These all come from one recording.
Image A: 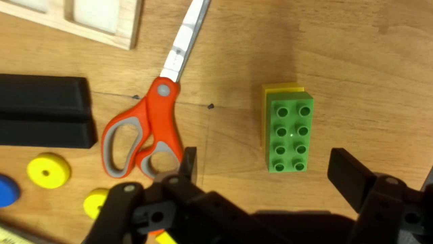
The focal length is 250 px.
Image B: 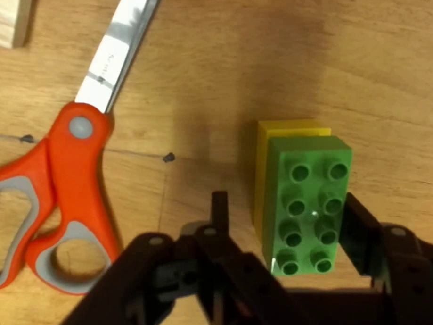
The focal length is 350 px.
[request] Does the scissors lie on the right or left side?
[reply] Left
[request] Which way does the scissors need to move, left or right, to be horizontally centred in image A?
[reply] Right
